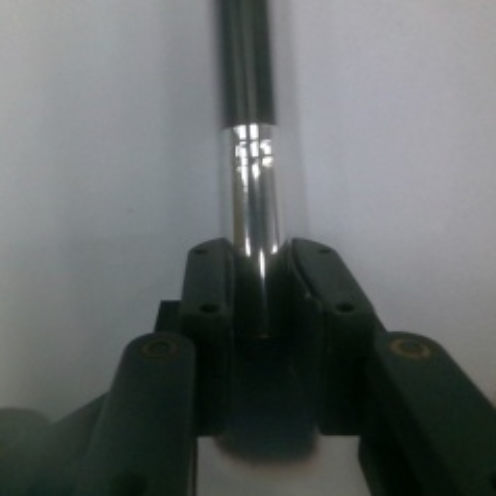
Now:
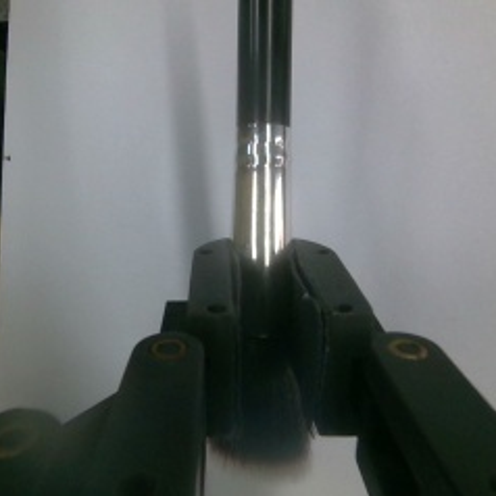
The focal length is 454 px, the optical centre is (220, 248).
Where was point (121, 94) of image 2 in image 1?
out of view
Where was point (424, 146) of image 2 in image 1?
[68, 56]
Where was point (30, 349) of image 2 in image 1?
out of view
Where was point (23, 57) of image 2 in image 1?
out of view
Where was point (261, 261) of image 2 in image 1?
moved
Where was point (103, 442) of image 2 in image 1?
on the gripper
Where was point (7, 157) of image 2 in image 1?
out of view
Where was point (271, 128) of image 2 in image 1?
moved
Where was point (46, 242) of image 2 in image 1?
out of view
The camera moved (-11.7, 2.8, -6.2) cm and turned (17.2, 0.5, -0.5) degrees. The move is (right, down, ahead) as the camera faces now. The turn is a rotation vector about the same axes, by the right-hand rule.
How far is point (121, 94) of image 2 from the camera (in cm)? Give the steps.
Same point in image 1: out of view, so can't triangulate
Depth by eye ≈ 18.6 cm
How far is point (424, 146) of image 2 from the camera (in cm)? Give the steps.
Same point in image 1: (68, 56)
Lens distortion: small
With the camera's turn undone = (68, 56) rotated by (-17.2, -0.5, 0.5) degrees = (76, 201)
Disparity in x = 76 − 424 = -348 px
Pixels from centre = 76 − 220 = -144 px
Depth = (focal length × move right − pixels from centre × move ahead) ÷ disparity = (454 × (-11.7) − (-144) × (-6.2)) ÷ (-348) = (-5311.8 − 892.8) ÷ (-348) = -6204.6 ÷ (-348) = 17.8 cm
